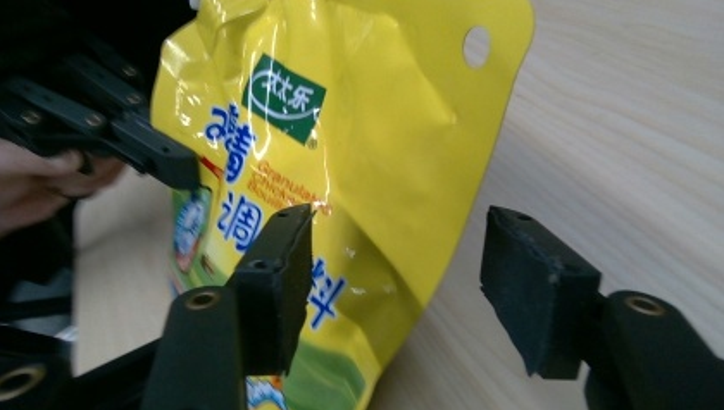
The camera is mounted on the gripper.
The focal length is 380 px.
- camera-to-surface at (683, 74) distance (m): 0.199
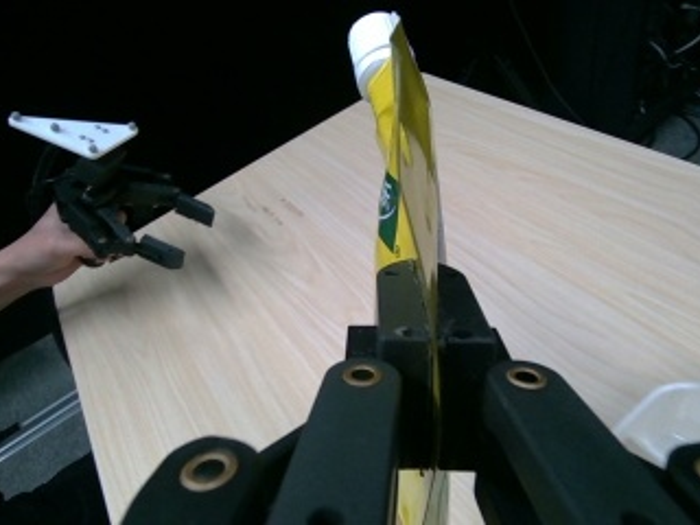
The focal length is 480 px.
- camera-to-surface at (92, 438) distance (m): 0.423
